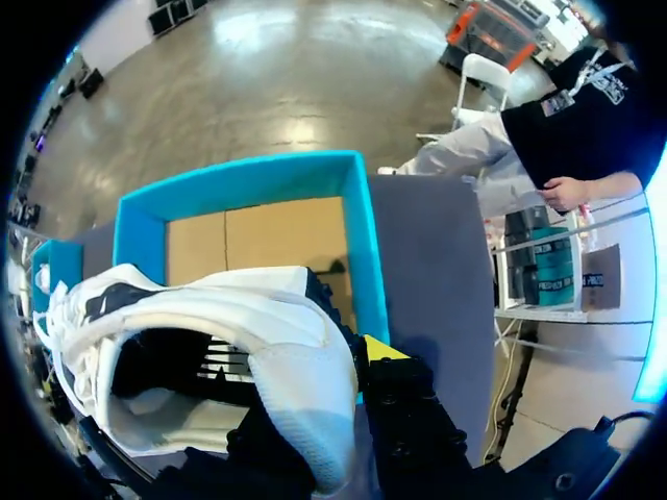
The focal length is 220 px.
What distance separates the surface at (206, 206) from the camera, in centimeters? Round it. 31 cm.
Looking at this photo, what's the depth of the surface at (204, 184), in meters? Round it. 0.24 m.
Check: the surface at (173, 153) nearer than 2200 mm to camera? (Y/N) Y.
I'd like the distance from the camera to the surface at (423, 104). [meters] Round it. 1.47 m.
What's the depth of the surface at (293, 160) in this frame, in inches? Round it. 10 in.
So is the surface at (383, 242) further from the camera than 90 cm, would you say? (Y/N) N.
